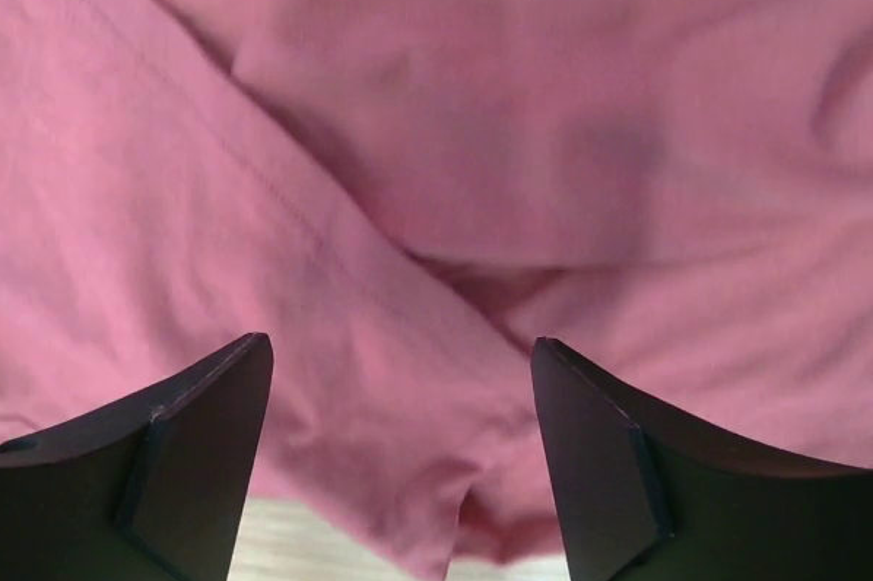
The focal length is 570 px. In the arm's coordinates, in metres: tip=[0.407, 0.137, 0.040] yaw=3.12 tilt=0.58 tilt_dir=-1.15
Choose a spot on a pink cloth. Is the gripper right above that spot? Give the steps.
Pink cloth: at (408, 156)
Spot straight below the gripper: (422, 312)
Gap right in the image: about -0.004 m
Gap up in the image: about 0.046 m
Image right, in the arm's axes = (cos(yaw), sin(yaw)) = (cos(3.12), sin(3.12)) = (-1.000, 0.022)
Image up, in the arm's axes = (-sin(yaw), cos(yaw)) = (-0.022, -1.000)
Move = gap right * image right + gap up * image up = -0.004 * (-1.000, 0.022) + 0.046 * (-0.022, -1.000) = (0.003, -0.046) m
Goal = tip + move = (0.407, 0.137) + (0.003, -0.046) = (0.410, 0.091) m
Length of the move = sqrt(0.003^2 + (-0.046)^2) = 0.046 m
Lined up (within 0.02 m)? 0.046 >= 0.02, so no
